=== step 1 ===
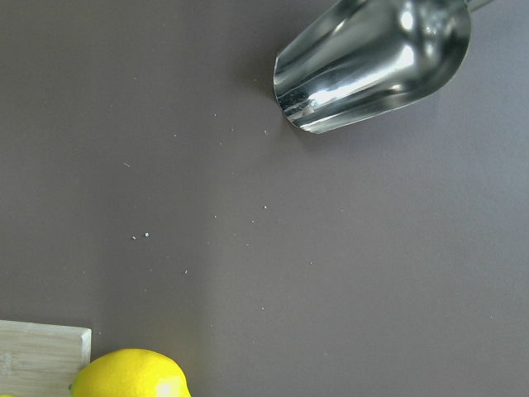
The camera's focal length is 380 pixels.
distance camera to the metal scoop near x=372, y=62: 29.5 cm
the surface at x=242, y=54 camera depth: 32.0 cm
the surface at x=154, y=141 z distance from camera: 32.3 cm
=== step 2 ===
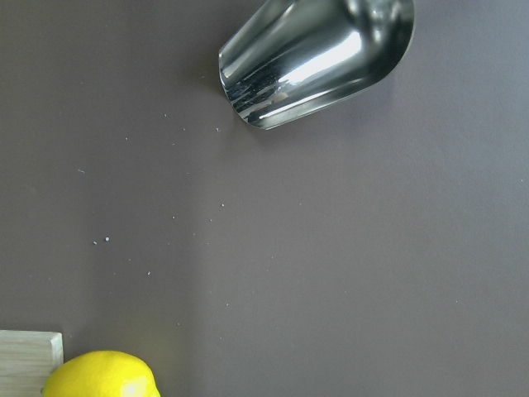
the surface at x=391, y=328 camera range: 33.9 cm
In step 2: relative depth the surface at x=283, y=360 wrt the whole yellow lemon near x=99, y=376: 4.9 cm
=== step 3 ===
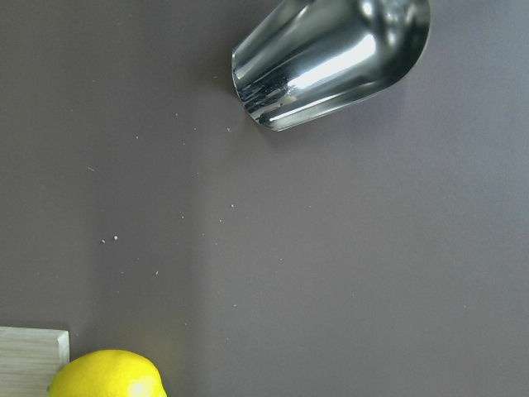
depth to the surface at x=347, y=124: 31.7 cm
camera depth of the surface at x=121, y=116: 31.7 cm
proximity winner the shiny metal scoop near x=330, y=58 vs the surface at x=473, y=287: The shiny metal scoop near x=330, y=58
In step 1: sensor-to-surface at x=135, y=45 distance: 31.8 cm
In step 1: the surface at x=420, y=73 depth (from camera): 29.5 cm
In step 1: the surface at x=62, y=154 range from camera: 32.2 cm
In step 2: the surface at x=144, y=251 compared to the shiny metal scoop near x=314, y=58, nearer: The shiny metal scoop near x=314, y=58
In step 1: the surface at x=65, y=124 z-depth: 32.1 cm
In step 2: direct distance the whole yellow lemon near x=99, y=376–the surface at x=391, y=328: 24.4 cm
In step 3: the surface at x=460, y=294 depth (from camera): 33.3 cm
